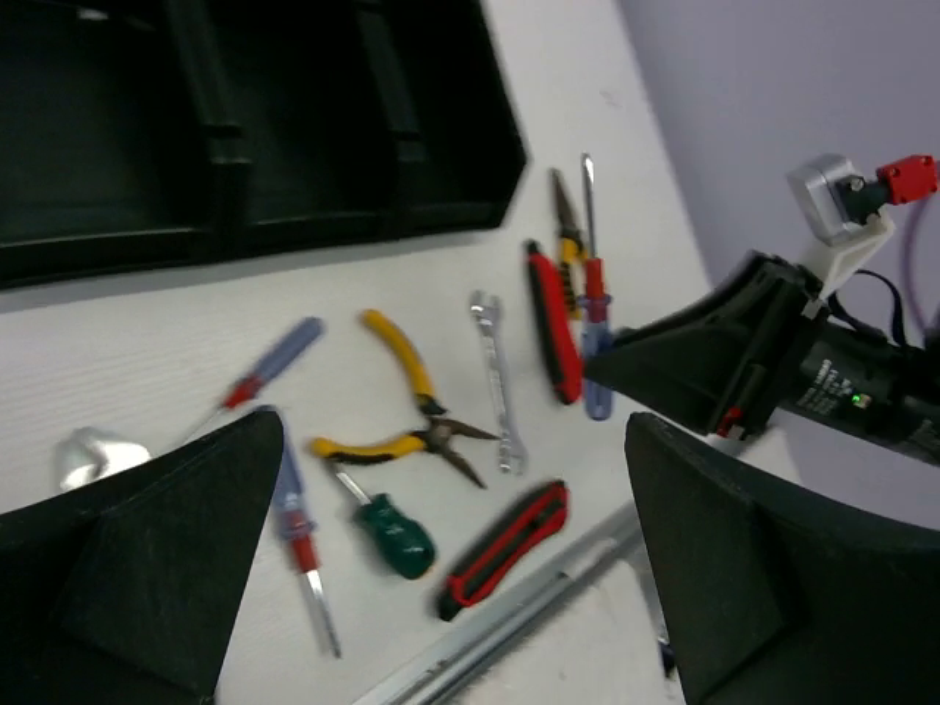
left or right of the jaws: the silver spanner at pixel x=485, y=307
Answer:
right
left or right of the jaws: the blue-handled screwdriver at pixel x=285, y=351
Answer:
left
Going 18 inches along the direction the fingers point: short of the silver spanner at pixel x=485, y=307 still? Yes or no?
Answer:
No
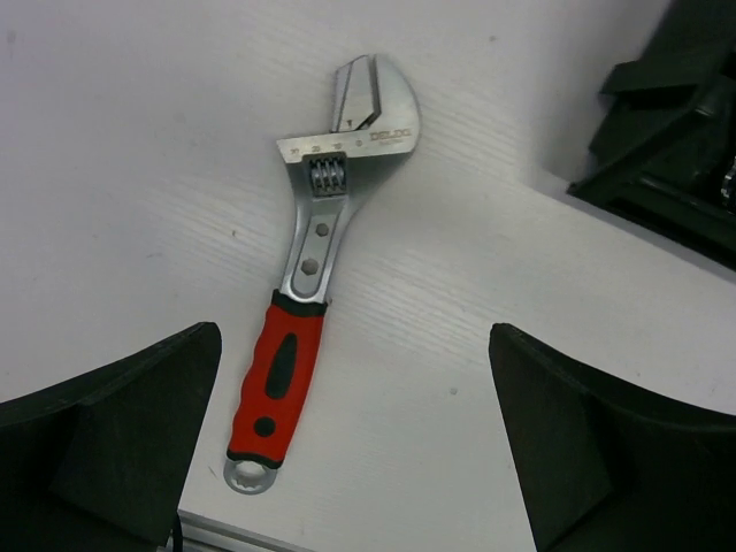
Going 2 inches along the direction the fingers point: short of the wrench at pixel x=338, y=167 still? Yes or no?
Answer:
Yes
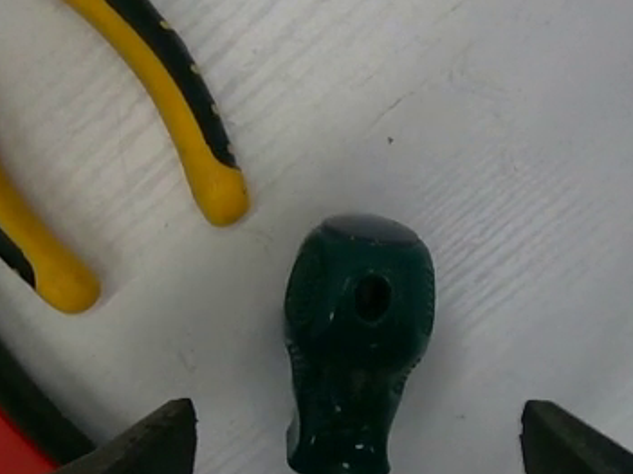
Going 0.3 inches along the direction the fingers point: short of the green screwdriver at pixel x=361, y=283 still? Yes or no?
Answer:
Yes
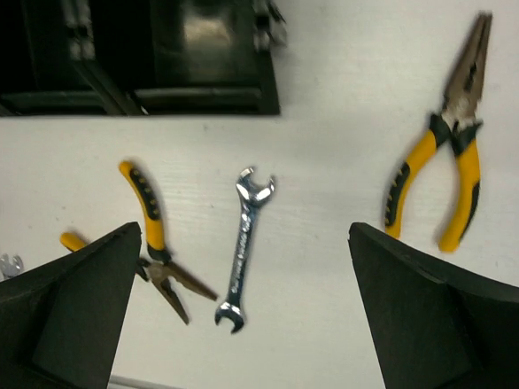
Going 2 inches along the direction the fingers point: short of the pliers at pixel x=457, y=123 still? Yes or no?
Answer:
Yes
